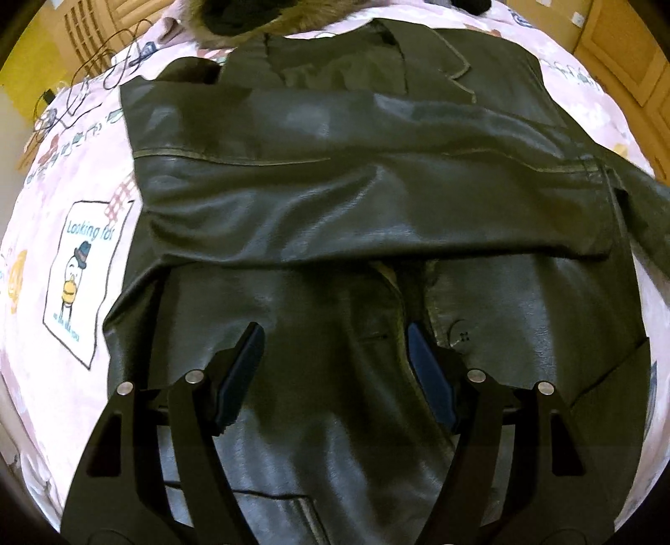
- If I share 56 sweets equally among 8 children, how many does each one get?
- Each child gets 7 sweets.
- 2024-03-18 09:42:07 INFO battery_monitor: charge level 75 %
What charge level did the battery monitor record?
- 75 %
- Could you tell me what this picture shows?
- A dark leather garment is laid out on a pale printed bed cover, with the black fingers of a gripper reaching in from the bottom.
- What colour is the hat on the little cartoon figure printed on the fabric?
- Dark, nearly black
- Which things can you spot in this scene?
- Leather garment, printed bedding, thin dark cable, brown fur, wooden furniture, gripper fingers
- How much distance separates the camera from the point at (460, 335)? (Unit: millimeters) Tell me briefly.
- 127 mm.
